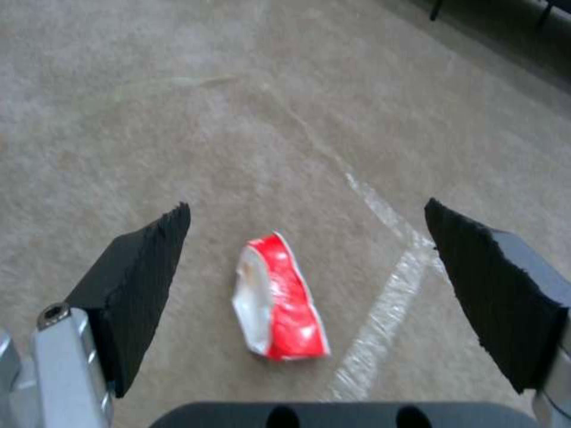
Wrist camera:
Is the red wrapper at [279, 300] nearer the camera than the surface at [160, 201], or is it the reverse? red wrapper at [279, 300]
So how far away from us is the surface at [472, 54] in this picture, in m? 1.143
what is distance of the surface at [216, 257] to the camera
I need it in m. 0.438
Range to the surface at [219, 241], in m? 0.455
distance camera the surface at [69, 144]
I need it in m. 0.497
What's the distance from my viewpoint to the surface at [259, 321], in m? 0.364
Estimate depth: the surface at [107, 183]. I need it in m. 0.470
